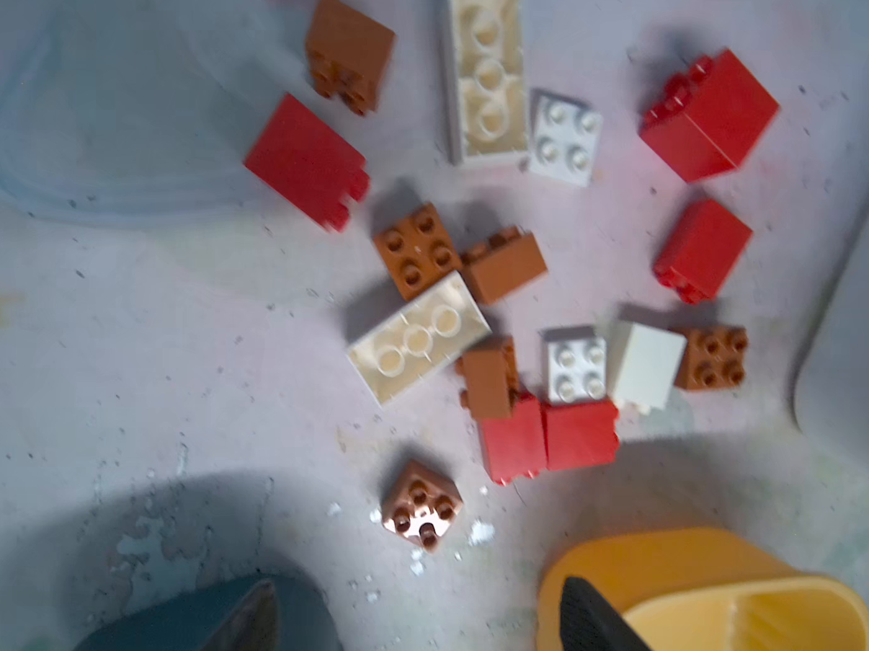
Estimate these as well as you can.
[request] If the photo is revealed on screen with a downward wipe, which of the cream curved plastic brick at column 440, row 324 or the small red lego at column 299, row 159 shows up first?
[reply] The small red lego.
[request] If a wiper moved leftward across the whole photo, which would it pass later, the small red lego at column 299, row 159 or the cream curved plastic brick at column 440, row 324?
[reply] The small red lego.
[request] To carry something from the small red lego at column 299, row 159 over to the cream curved plastic brick at column 440, row 324, which direction in the camera image does the arm travel, left or right?
[reply] Right.
